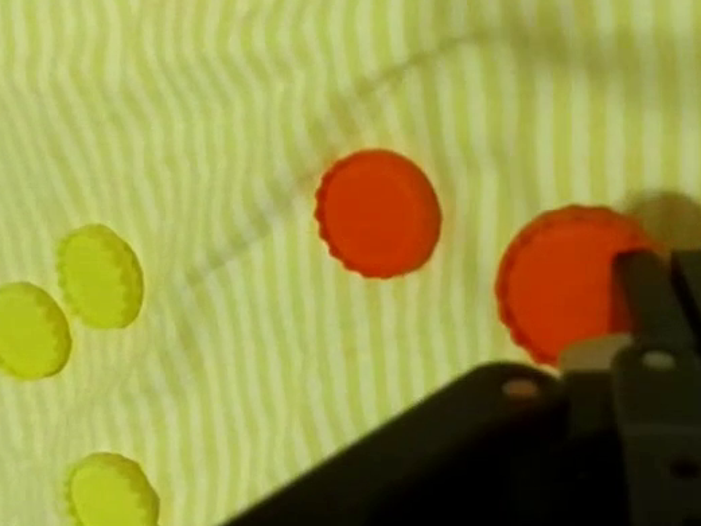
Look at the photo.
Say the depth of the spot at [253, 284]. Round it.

27 centimetres.

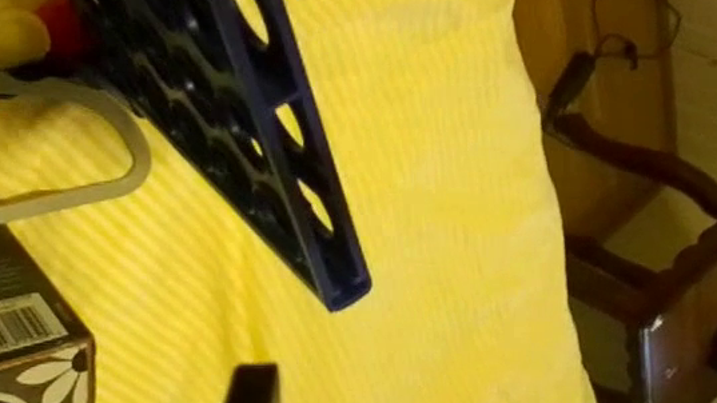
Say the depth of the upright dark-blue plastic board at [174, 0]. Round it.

27 centimetres.

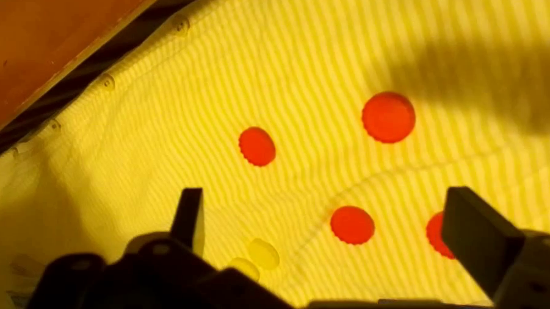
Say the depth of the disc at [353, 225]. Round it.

34 centimetres.

